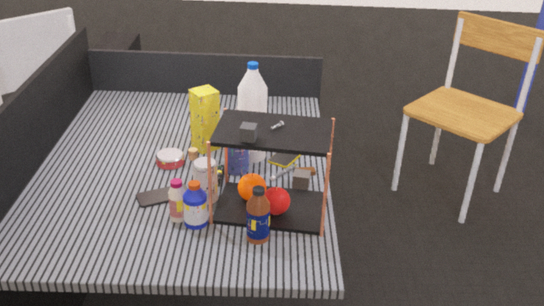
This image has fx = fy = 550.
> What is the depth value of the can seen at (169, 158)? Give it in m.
1.66
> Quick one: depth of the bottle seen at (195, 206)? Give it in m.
1.39
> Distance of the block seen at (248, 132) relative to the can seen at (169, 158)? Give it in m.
0.43
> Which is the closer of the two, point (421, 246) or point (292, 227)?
point (292, 227)
